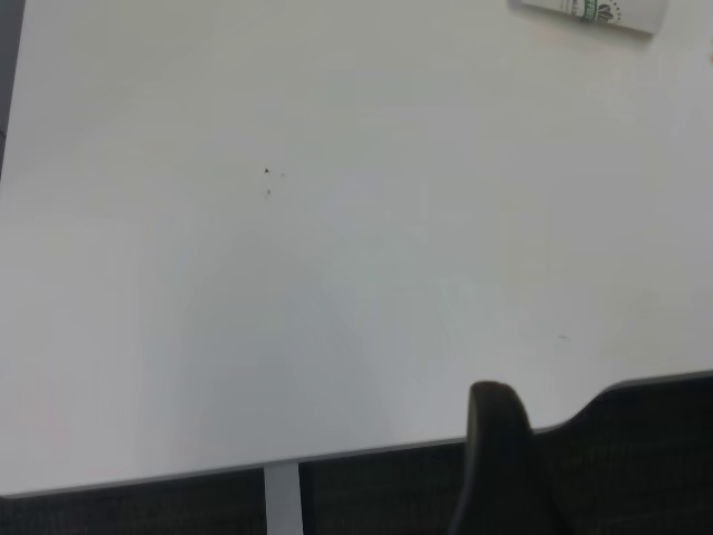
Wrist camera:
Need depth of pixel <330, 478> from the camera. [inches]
54.5
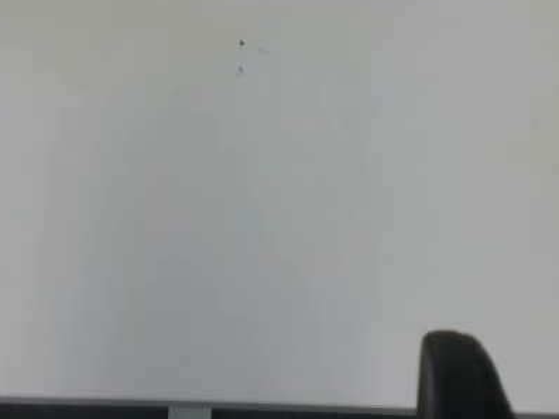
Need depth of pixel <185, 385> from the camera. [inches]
19.1
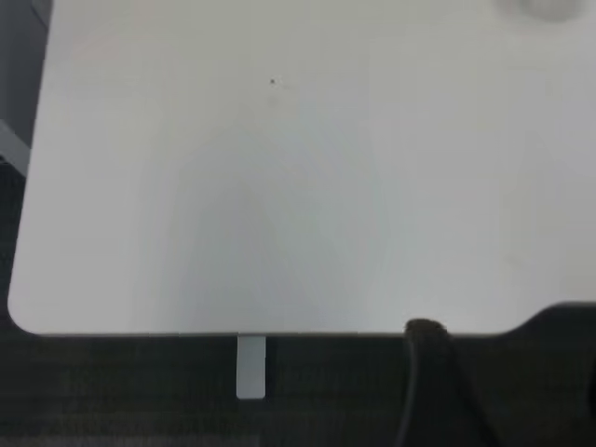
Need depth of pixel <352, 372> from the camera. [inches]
54.4
